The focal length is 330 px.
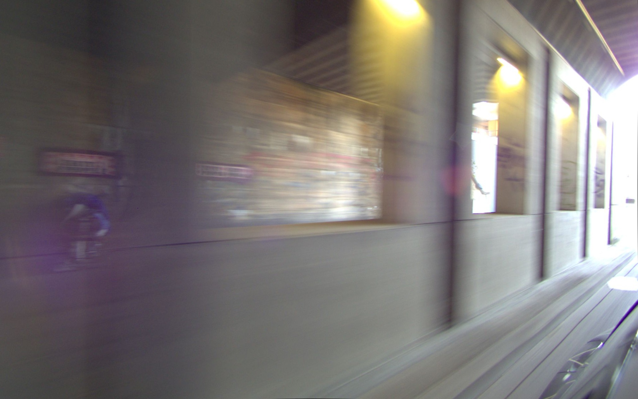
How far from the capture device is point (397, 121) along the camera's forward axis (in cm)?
310

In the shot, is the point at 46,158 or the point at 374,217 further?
the point at 374,217

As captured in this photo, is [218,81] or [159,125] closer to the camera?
[218,81]

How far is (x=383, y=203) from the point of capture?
321 cm

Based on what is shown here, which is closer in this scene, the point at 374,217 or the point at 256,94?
the point at 256,94

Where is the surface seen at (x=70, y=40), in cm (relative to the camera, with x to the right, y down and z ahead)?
(-104, -64, 141)

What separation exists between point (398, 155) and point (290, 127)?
715cm

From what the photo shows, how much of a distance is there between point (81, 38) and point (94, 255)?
5.14 m

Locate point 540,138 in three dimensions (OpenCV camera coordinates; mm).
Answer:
(3797, -926, 5545)

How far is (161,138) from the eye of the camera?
24.7 ft

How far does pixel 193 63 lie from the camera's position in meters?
1.63

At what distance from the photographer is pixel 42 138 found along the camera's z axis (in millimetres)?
1364

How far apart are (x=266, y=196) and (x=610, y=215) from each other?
989cm

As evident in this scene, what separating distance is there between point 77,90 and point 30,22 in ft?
0.96

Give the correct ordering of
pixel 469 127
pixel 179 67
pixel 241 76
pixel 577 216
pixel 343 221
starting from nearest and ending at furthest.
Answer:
pixel 179 67, pixel 241 76, pixel 343 221, pixel 469 127, pixel 577 216

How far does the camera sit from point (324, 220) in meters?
2.98

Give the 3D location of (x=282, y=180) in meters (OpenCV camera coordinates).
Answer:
(-0.95, -0.44, 9.78)

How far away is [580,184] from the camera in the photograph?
7002 millimetres

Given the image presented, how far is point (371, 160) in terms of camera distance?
3310 millimetres

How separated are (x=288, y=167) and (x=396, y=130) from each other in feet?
22.8

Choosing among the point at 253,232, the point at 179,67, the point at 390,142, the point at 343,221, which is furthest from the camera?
the point at 253,232

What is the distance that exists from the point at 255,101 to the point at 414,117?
1.72m

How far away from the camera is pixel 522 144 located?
16.7ft
